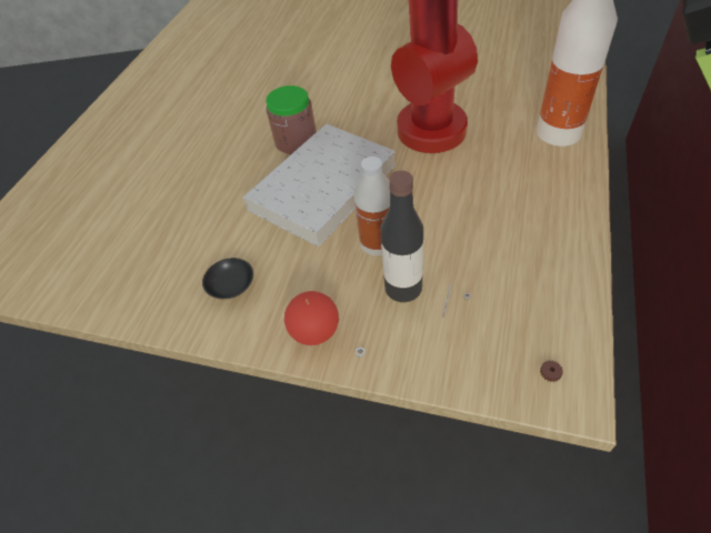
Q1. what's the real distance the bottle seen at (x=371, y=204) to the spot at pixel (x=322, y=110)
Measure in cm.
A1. 44.5 cm

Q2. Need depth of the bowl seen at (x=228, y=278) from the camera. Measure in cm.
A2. 87.7 cm

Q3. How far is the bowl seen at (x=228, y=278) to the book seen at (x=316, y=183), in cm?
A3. 23.1 cm

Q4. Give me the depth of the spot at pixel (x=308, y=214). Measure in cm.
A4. 90.8 cm

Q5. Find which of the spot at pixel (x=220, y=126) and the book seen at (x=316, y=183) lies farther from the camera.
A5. The spot at pixel (x=220, y=126)

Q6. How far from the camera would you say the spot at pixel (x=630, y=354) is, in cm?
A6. 149.6 cm

